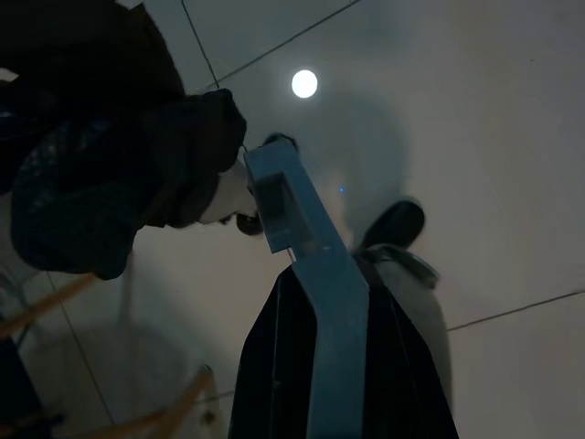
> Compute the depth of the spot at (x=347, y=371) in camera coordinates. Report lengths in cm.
About 6.9 cm.
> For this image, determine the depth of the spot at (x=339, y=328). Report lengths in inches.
About 2.9 in.
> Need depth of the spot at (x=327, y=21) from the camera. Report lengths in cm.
About 63.3 cm.
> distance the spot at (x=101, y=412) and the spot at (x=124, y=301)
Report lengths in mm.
About 296 mm.
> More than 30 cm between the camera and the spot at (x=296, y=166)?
No.
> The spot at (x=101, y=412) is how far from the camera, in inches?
About 34.7 in.
